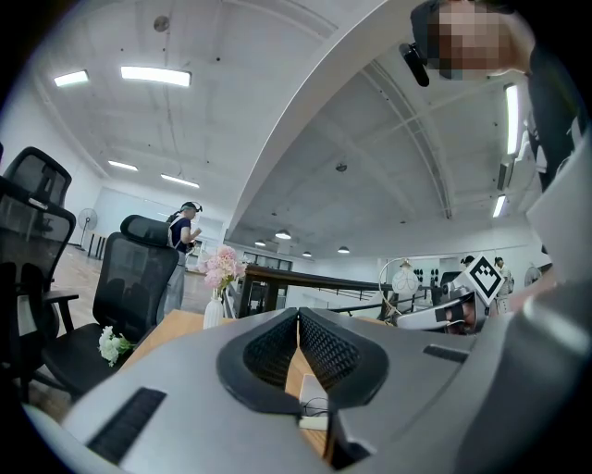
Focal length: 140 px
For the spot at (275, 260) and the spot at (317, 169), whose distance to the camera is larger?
the spot at (275, 260)
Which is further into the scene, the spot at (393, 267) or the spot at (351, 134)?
The spot at (393, 267), I'd say.
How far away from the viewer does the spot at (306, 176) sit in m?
3.31 m, roughly.
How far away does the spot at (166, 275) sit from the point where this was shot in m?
0.62 m or so.
